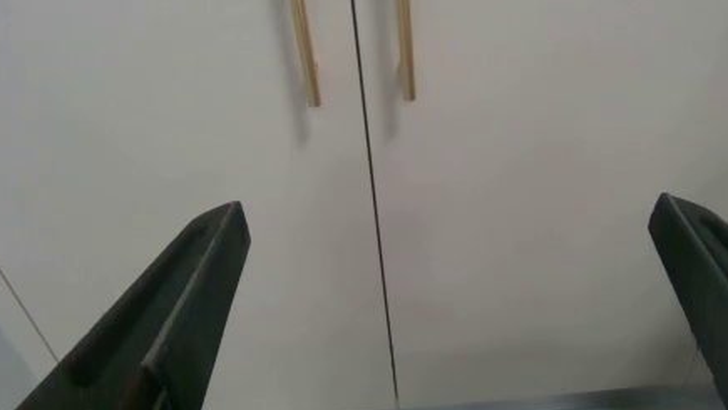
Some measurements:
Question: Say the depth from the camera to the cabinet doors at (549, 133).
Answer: 487 millimeters

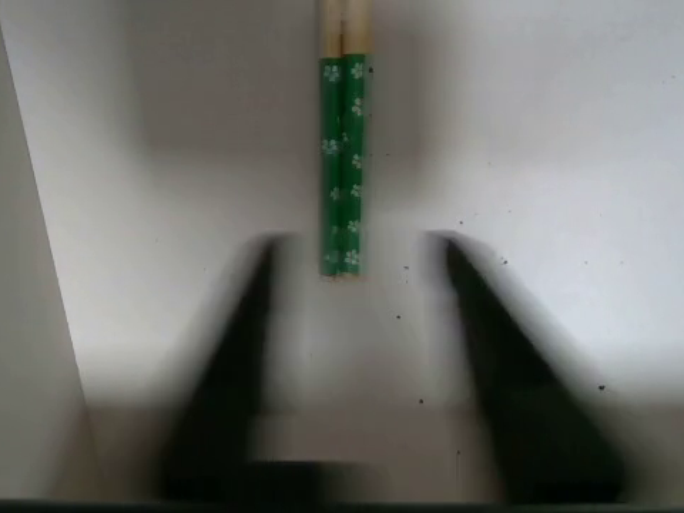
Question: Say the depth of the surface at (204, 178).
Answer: 166 millimeters

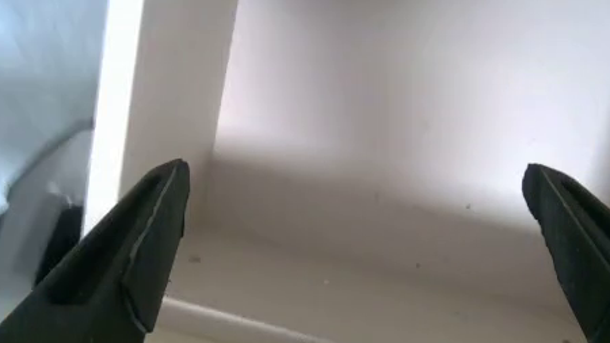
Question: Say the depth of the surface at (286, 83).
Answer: 366 millimeters

